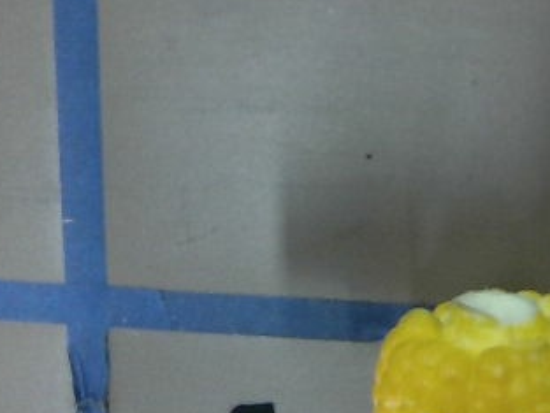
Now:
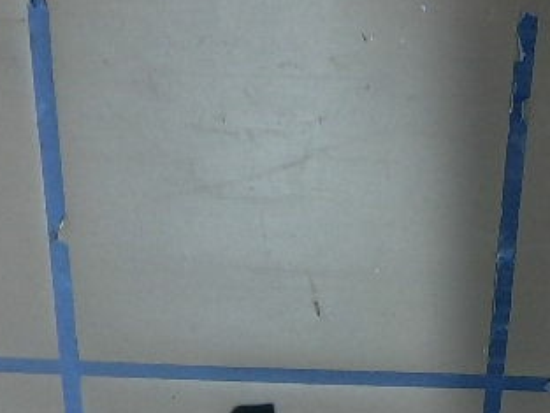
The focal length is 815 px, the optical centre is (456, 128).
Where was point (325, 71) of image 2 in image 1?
out of view
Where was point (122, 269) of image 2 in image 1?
out of view
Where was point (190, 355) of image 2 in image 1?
out of view
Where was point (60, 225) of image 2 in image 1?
out of view
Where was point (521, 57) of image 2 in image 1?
out of view
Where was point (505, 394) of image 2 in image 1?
out of view
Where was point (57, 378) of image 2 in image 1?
out of view
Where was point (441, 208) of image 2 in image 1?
out of view
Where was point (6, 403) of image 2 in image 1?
out of view
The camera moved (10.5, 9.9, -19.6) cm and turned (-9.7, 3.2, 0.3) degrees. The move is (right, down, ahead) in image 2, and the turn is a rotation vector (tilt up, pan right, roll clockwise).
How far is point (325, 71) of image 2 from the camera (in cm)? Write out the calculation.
Match in image 1: out of view, so can't triangulate
Depth by eye ≈ 41.1 cm
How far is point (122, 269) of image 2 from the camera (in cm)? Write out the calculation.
Match in image 1: out of view, so can't triangulate
Depth by eye ≈ 44.3 cm
